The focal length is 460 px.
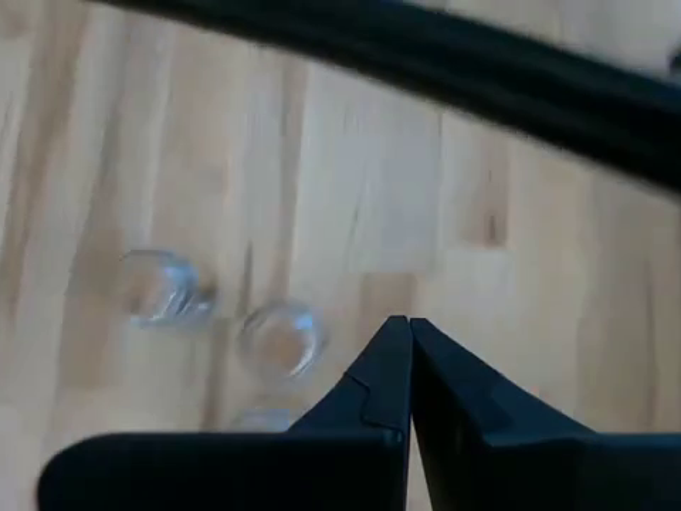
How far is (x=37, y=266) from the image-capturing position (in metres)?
0.29

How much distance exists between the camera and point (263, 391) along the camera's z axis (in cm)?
27.6

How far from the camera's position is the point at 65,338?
0.28 metres

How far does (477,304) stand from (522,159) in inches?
3.86

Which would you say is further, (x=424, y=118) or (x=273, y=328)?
(x=424, y=118)

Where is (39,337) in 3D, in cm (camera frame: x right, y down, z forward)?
(-18.1, 4.9, 28.4)

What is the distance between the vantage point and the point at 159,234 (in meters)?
0.29

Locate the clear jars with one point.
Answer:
(281, 341)

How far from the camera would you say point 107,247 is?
290mm

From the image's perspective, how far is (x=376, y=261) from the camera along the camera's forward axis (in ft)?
0.93

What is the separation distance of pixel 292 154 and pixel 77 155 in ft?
0.45

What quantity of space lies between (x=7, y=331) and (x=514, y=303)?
1.010 feet

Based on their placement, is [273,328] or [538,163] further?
[538,163]

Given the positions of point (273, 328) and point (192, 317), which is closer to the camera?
point (273, 328)

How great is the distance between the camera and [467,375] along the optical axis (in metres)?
0.07

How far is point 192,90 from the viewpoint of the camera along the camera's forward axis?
12.00 inches

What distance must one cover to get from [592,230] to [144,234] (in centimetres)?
28.1

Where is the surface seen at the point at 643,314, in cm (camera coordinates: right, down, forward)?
(18.8, 3.6, 27.4)
